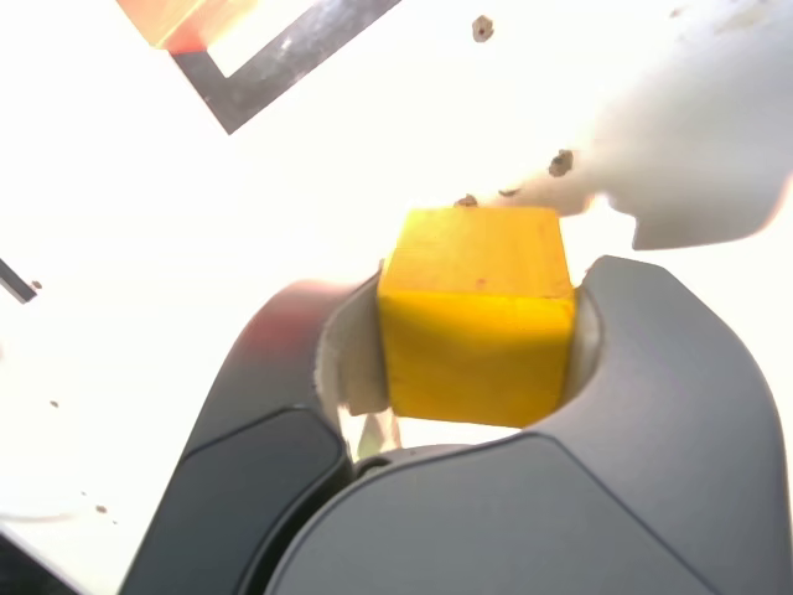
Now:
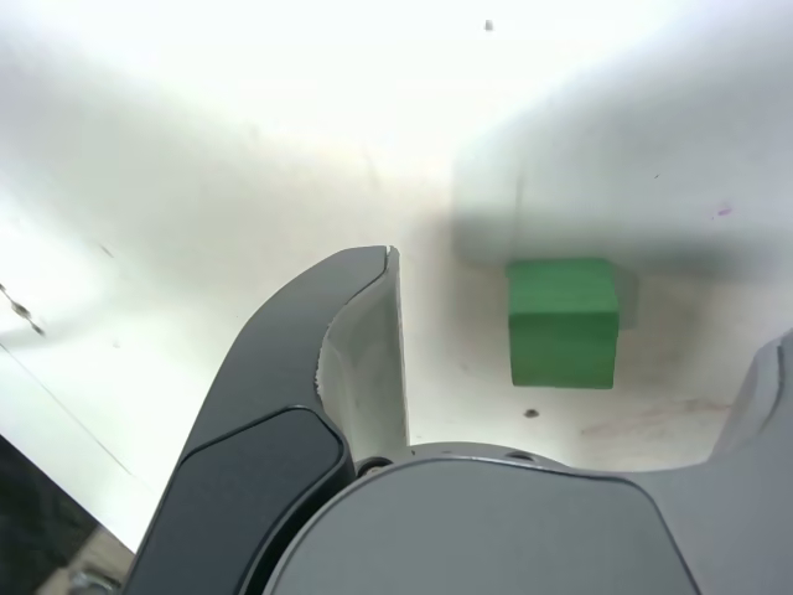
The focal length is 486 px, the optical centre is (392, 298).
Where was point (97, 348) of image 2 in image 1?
hidden
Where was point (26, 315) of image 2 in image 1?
[103, 514]
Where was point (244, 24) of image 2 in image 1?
[227, 328]
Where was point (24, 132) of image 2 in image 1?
[91, 397]
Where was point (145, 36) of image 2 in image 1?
[164, 339]
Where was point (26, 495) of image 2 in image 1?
out of view
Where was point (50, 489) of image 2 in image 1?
out of view
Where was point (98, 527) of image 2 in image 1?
out of view
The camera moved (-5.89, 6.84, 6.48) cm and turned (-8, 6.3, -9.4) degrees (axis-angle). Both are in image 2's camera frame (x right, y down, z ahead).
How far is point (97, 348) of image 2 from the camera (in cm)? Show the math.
In image 1: hidden, so can't triangulate
Estimated depth ≈ 32.5 cm
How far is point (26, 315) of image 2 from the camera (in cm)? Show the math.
In image 1: (103, 514)
Lens distortion: small
With the camera's turn undone = (103, 514) rotated by (8, -6.3, 9.4) degrees = (13, 396)
Disparity in y = 396 - 315 = 81 px
Pixels from centre = 396 - 298 = 98 px
Depth = (focal length × move down - pixels from centre × move ahead) / disparity = (486 × 6.84 - 98 × 6.48) / 81 = (3324.24 - 635.04) / 81 = 2689.2 / 81 = 33.2 cm
